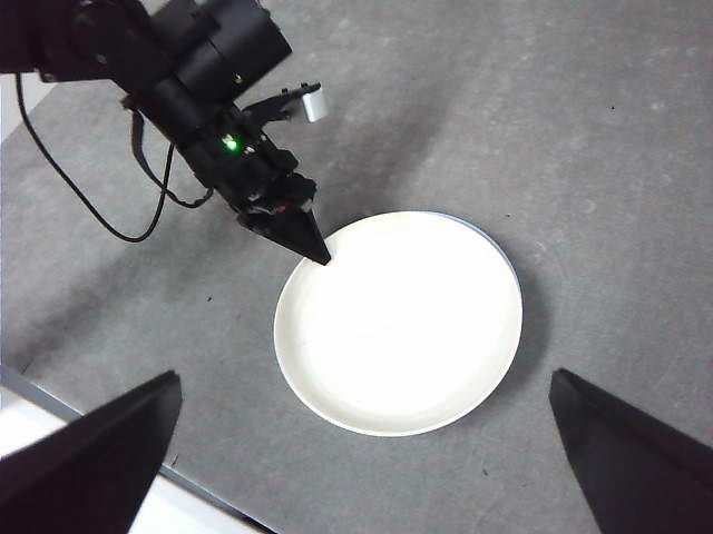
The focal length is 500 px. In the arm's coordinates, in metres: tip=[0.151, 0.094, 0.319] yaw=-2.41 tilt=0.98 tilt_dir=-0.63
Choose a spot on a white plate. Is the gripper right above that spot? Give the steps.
White plate: pixel (397, 336)
Where the gripper would land: (482, 525)
Offset right in the picture: about -0.056 m
Offset up in the picture: about 0.151 m
Picture right, in the arm's axes = (cos(yaw), sin(yaw)) = (cos(-2.41), sin(-2.41)) = (-0.744, -0.668)
Picture up, in the arm's axes = (-sin(yaw), cos(yaw)) = (0.668, -0.744)
Move = offset right * picture right + offset up * picture up = -0.056 * (-0.744, -0.668) + 0.151 * (0.668, -0.744) = (0.143, -0.075) m
Target = tip + move = (0.151, 0.094) + (0.143, -0.075) = (0.294, 0.019) m
Length of the move = sqrt(0.143^2 + (-0.075)^2) = 0.161 m
Lined up (within 0.02 m)? 0.161 >= 0.02, so no
